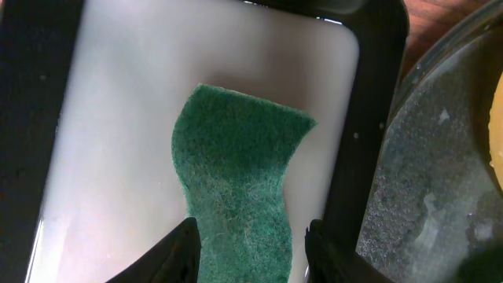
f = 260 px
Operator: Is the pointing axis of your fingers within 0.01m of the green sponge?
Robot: No
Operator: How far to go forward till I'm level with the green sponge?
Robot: ~0.047m
